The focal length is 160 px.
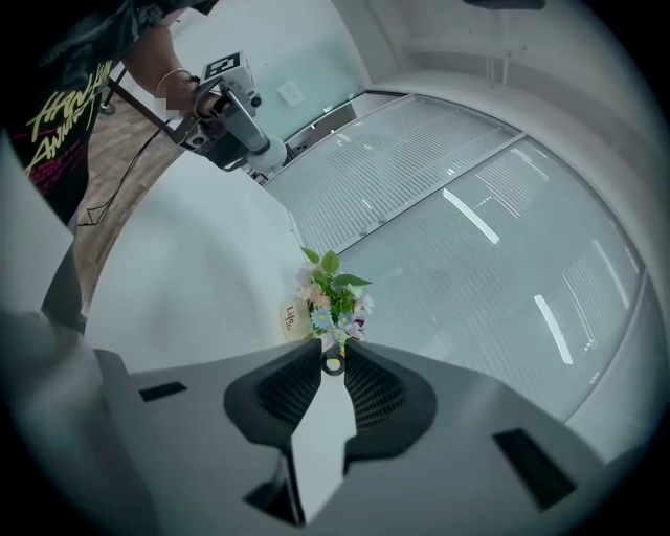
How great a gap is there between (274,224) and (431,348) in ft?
2.329

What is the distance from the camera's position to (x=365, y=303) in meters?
0.302

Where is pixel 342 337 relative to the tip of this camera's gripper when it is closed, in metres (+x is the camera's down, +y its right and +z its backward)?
(0.074, 0.020, -0.154)

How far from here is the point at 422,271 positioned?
514 mm

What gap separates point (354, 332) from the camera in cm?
26.9

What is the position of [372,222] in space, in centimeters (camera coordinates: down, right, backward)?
(-18.5, 16.0, -66.5)

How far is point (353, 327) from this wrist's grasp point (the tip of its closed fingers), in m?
0.179

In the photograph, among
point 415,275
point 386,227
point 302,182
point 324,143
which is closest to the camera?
point 415,275

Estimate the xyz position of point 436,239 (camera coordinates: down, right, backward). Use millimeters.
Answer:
(-96, 375, -528)

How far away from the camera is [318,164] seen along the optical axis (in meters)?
1.042

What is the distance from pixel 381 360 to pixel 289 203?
1078 millimetres

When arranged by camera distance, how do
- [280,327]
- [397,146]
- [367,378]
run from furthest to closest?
[397,146]
[280,327]
[367,378]

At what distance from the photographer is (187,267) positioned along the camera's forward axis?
0.647 ft

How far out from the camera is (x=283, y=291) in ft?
1.325

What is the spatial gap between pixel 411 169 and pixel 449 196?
25.8 centimetres

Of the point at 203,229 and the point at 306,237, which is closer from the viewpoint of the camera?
the point at 203,229

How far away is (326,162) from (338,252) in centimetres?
76.5

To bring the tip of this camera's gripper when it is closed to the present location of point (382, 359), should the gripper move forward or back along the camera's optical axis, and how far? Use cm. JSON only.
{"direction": "back", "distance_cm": 3.5}

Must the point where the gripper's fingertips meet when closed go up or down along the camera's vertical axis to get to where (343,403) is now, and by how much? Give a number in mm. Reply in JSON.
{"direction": "down", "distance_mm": 295}

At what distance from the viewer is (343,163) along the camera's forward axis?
92.9cm

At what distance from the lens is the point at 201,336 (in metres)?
0.165

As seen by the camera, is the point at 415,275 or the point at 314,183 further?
the point at 314,183

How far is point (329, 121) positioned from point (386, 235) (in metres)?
2.535

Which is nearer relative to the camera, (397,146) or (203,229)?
(203,229)

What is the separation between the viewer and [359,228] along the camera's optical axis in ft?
2.238

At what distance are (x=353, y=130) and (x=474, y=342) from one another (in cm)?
155.8

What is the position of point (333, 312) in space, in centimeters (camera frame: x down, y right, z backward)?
(8.9, -0.4, -28.6)
